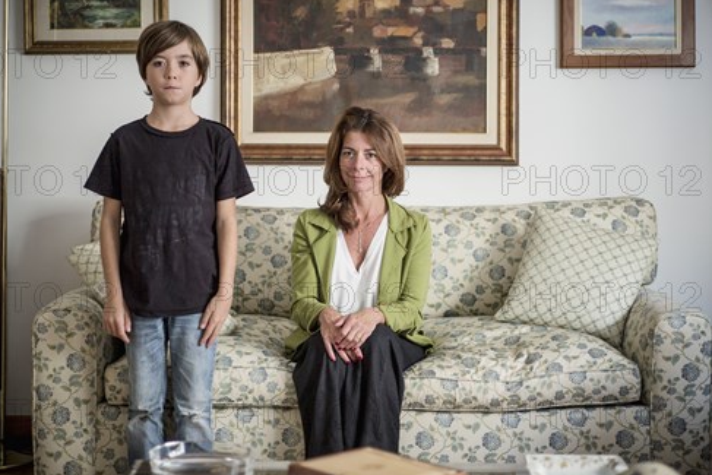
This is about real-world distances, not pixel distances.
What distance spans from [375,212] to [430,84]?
2.93 ft

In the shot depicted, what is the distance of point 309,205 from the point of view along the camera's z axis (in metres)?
4.03

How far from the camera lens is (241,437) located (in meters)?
3.06

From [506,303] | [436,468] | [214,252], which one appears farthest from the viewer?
[506,303]

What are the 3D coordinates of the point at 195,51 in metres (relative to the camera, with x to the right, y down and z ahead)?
(-0.40, -0.46, 2.80)

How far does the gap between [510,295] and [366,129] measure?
2.52 feet

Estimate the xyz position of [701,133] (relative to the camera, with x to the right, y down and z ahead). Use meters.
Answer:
(1.21, -0.36, 4.00)

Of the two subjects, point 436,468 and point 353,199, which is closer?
point 436,468

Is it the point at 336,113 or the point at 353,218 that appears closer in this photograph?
the point at 353,218

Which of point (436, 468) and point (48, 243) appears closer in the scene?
point (436, 468)

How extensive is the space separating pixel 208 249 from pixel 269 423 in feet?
1.76

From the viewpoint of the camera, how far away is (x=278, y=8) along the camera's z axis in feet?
13.0

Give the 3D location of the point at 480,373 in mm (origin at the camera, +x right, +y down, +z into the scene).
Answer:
(332, 363, 3054)

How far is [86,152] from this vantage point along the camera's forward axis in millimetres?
4013

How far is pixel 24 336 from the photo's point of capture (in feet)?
13.4

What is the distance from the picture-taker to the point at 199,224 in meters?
2.82

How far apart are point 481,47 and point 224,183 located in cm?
145

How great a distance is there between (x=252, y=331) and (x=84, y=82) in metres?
1.22

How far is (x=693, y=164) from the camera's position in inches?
158

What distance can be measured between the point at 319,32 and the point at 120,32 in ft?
2.27

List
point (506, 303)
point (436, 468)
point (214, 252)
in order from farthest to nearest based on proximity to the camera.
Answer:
point (506, 303)
point (214, 252)
point (436, 468)

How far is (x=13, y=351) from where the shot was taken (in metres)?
4.09

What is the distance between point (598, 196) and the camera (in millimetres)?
4009
